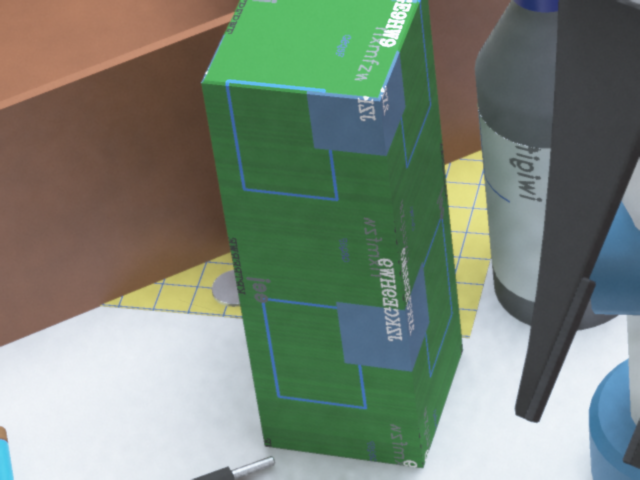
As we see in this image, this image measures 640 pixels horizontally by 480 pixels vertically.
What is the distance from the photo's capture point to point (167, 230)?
118.1cm

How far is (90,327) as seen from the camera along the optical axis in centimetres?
118.2

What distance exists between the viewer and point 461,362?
114.4 cm

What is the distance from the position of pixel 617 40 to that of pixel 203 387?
1.797 ft

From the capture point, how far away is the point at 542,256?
0.624 metres

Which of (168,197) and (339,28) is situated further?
(168,197)

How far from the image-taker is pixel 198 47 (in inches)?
44.47

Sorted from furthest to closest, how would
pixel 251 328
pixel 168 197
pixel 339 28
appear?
pixel 168 197
pixel 251 328
pixel 339 28

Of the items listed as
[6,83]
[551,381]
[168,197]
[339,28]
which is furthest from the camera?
[6,83]

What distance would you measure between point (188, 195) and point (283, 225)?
15.1cm

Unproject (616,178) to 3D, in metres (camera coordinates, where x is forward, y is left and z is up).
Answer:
(0.620, -0.065, 0.014)

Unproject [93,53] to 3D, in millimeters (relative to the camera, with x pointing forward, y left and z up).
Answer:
(1311, 105, 87)

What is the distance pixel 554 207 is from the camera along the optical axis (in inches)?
24.58

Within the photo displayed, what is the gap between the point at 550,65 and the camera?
106.6 cm

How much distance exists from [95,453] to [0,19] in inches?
11.41

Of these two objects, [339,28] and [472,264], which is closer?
[339,28]

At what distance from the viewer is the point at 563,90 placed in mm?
626

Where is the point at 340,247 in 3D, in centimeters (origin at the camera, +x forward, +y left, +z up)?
(103.0, -0.7, -0.3)

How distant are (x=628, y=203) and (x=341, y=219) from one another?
4.30 inches

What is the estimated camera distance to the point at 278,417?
3.627 ft

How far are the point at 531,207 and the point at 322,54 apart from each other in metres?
0.148

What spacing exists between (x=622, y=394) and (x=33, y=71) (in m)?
0.367
